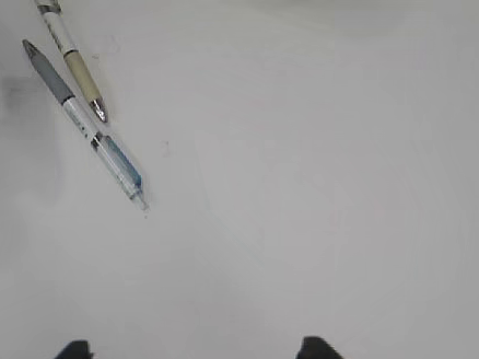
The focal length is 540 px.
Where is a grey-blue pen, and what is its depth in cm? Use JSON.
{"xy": [125, 174], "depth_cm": 37.9}
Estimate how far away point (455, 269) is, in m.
0.39
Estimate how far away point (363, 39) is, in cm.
40.5
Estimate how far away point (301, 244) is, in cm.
38.8
